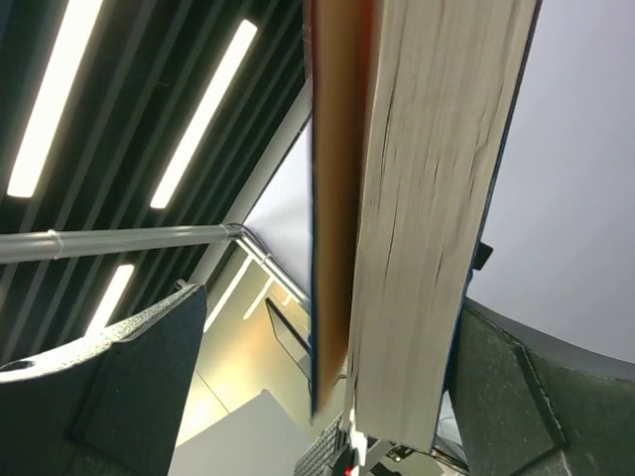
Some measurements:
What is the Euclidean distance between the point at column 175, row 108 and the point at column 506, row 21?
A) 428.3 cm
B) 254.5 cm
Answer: B)
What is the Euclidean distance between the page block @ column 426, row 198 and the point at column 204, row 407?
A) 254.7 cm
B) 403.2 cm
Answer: B)
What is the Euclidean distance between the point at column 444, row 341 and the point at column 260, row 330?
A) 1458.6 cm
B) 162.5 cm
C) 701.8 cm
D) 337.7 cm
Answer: D)
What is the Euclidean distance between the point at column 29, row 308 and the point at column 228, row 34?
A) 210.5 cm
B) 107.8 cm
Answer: A)
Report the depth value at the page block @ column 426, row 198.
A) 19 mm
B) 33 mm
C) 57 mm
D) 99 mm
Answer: D)
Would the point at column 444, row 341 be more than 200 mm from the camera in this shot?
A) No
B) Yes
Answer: A)
